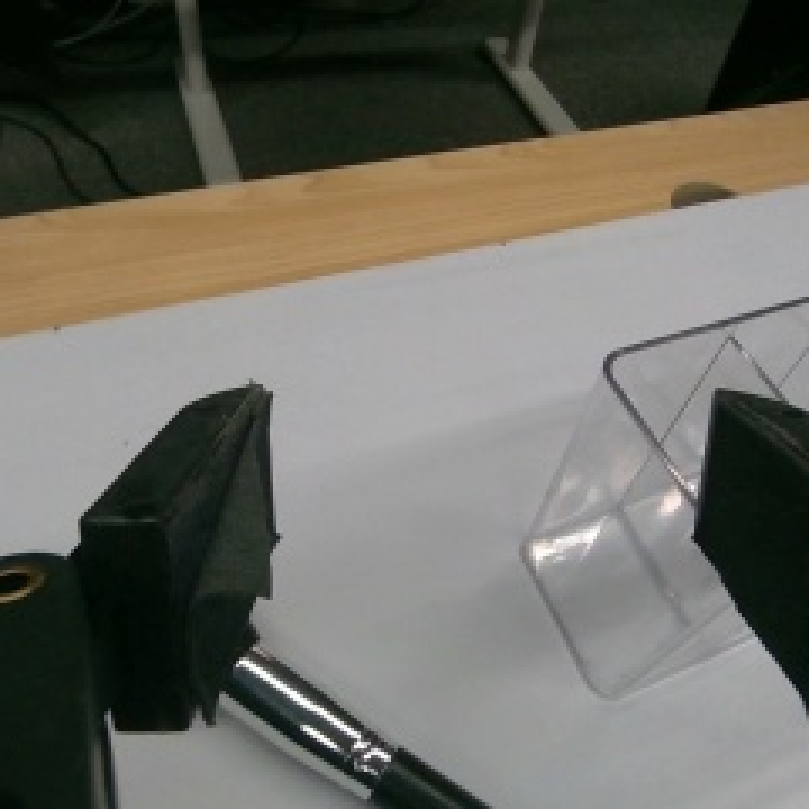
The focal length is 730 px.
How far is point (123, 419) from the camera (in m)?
0.271
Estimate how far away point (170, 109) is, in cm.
152.3
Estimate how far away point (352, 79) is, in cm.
165.6
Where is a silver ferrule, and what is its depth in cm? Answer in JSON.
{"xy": [281, 706], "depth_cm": 20.3}
